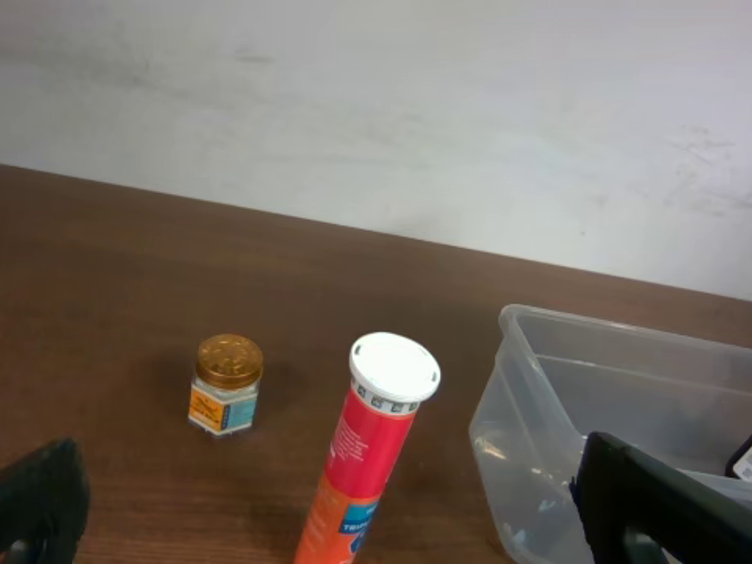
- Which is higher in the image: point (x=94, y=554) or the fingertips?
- the fingertips
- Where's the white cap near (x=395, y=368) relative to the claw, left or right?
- right
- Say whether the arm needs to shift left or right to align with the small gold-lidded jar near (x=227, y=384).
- left
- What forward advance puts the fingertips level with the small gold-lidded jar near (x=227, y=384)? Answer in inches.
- 6.5 in
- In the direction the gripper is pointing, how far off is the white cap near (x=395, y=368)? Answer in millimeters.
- 78 mm
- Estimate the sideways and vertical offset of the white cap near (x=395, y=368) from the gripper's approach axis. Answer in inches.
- right by 0.9 in; down by 1.4 in
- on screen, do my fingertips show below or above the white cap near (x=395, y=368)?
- below
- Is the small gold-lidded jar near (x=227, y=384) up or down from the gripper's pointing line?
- down
